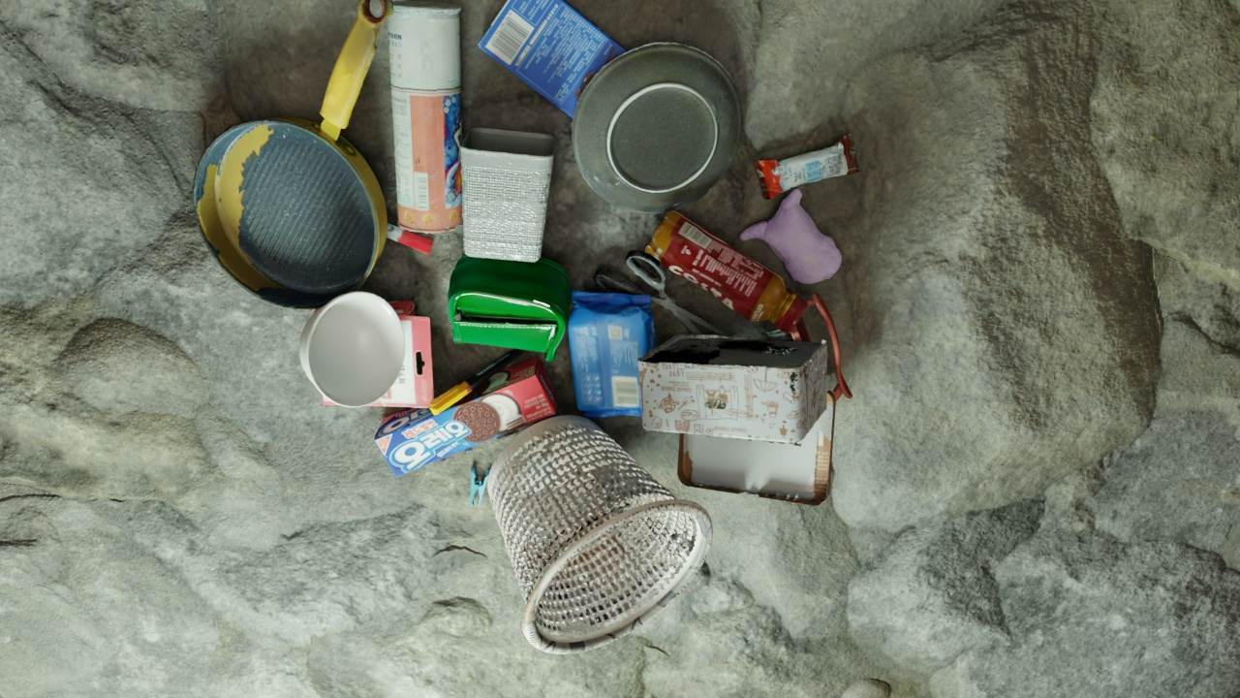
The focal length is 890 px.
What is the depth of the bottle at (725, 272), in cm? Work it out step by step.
Edges: (655, 229), (799, 320)
Real size parallel to the image plane ≈ 17.9 cm
Apparent size = √((799 − 655)² + (320 − 229)²) = 170 px
Depth = focal length × real size / apparent size = 890 × 17.9 / 170 = 93.7 cm
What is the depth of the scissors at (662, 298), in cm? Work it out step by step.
Edges: (597, 270), (723, 334)
Real size parallel to the image plane ≈ 15.5 cm
Apparent size = √((723 − 597)² + (334 − 270)²) = 141 px
Depth = focal length × real size / apparent size = 890 × 15.5 / 141 = 97.8 cm
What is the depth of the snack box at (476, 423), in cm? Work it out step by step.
Edges: (381, 453), (551, 382)
Real size parallel to the image plane ≈ 21.2 cm
Apparent size = √((551 − 381)² + (453 − 382)²) = 184 px
Depth = focal length × real size / apparent size = 890 × 21.2 / 184 = 102.5 cm
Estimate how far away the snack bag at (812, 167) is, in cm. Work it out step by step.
Edges: (759, 181), (854, 153)
Real size parallel to the image plane ≈ 10.4 cm
Apparent size = √((854 − 759)² + (181 − 153)²) = 99 px
Depth = focal length × real size / apparent size = 890 × 10.4 / 99 = 93.5 cm
